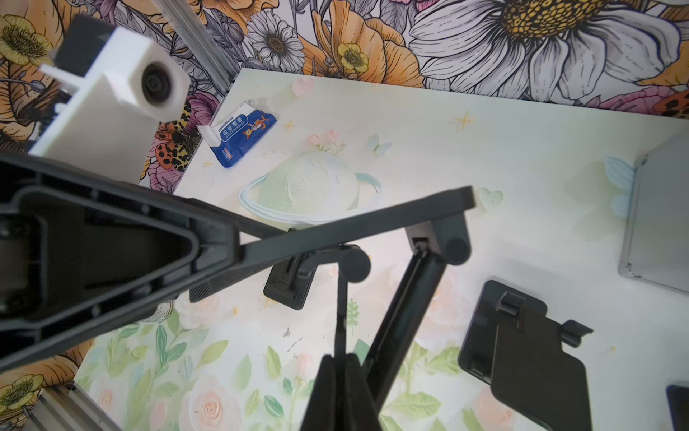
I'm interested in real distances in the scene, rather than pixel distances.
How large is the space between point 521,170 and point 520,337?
0.244 metres

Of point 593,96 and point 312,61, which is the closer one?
point 593,96

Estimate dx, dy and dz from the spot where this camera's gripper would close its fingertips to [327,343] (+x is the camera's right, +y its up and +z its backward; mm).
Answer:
(-17, -111, -260)

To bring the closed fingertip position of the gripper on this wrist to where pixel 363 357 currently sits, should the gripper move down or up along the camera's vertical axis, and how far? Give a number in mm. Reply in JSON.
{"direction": "down", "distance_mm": 122}

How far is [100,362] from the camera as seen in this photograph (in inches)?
17.17

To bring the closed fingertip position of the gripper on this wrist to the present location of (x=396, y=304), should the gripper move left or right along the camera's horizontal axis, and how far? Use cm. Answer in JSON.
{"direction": "right", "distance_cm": 2.0}

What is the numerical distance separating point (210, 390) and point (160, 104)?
40.1cm

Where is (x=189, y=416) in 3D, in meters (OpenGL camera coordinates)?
(-0.230, -0.275, -0.371)

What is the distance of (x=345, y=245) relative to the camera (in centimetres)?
9.0

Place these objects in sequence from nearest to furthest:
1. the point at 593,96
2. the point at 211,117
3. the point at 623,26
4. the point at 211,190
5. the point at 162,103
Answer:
1. the point at 162,103
2. the point at 623,26
3. the point at 593,96
4. the point at 211,190
5. the point at 211,117

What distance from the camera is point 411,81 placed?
44.7 cm

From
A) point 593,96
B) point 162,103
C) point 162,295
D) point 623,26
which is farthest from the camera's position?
point 593,96

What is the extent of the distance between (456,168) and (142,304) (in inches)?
16.25

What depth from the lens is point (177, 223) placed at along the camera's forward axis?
0.271 ft

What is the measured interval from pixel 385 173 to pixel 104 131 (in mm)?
355

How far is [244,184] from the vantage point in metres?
0.475

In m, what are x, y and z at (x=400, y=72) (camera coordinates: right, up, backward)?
(0.113, 0.260, -0.440)

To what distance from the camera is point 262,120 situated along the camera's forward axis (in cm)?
49.7

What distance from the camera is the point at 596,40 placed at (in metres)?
0.302

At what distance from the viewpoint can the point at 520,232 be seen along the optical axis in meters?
0.336

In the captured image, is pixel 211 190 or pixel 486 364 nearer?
pixel 486 364

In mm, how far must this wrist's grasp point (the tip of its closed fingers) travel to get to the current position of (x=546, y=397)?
209

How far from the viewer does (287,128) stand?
49.2cm

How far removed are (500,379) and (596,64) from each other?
1.323ft

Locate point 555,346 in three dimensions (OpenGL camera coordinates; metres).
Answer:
(0.199, -0.103, -0.221)

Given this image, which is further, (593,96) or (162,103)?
(593,96)

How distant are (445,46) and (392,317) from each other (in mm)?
433
